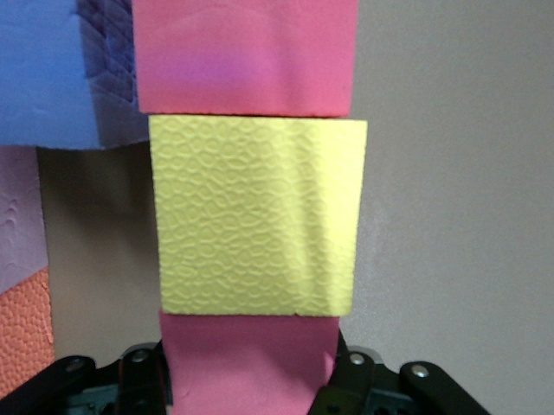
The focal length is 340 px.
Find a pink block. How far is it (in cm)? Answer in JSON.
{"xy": [246, 373], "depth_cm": 11.2}
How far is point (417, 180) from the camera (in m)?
0.16
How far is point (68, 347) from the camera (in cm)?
17.6
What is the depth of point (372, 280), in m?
0.17
